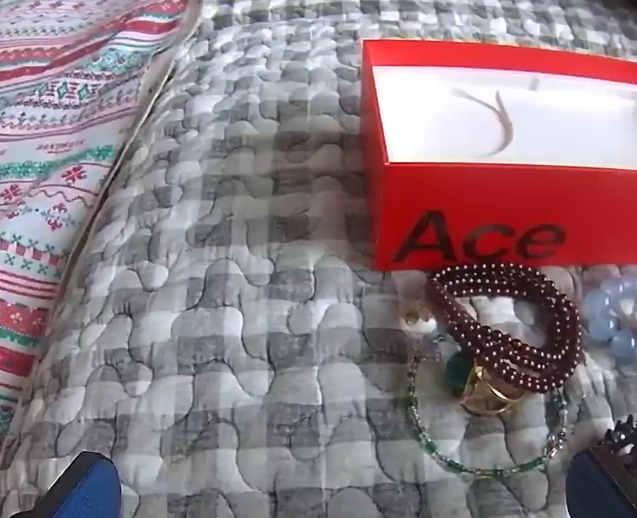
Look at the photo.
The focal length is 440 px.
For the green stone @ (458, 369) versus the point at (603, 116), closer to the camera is the green stone @ (458, 369).
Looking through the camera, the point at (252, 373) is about 18.6 centimetres away.
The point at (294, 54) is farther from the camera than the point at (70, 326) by 11.5 centimetres.
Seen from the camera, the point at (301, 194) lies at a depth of 24.5 centimetres.
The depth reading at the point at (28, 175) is 32.8 centimetres.
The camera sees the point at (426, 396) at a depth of 17.8 centimetres.
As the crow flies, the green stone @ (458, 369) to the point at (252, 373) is 7.4 centimetres.
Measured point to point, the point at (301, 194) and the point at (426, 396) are 11.3 centimetres apart.
